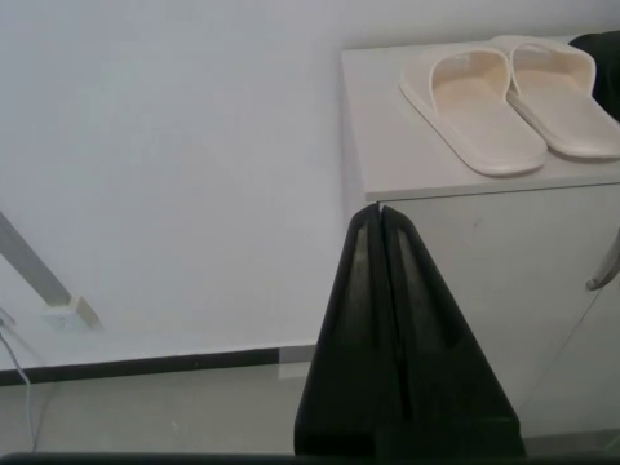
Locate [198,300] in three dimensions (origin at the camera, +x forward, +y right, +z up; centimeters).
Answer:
(89.8, -23.3, -14.2)

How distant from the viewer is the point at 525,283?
1.395ft

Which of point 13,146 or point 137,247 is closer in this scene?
point 13,146

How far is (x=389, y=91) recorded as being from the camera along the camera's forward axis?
45.0 cm

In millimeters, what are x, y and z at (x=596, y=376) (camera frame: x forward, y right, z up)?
(599, 434, -219)

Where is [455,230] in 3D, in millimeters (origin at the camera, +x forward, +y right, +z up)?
(363, 128, 2)

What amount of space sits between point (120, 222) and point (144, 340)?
0.37 meters

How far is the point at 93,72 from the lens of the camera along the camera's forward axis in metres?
0.57

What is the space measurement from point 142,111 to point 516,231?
20.16 inches

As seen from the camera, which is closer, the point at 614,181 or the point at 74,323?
the point at 614,181

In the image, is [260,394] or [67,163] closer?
[67,163]

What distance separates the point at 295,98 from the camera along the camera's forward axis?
1.960ft

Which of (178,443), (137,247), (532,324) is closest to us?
(532,324)

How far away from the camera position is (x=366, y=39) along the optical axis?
1.801ft

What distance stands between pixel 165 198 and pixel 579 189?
594 mm

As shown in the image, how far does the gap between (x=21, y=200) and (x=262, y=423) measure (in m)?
0.67

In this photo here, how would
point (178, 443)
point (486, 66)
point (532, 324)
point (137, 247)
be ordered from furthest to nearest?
point (178, 443) > point (137, 247) > point (532, 324) > point (486, 66)

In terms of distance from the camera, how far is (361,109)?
1.400 feet

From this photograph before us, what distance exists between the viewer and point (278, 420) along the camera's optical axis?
985mm

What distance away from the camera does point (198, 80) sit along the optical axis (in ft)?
1.90

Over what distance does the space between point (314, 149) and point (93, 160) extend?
0.33 m

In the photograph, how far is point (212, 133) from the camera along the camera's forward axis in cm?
63.2

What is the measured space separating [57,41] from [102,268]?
16.34 inches
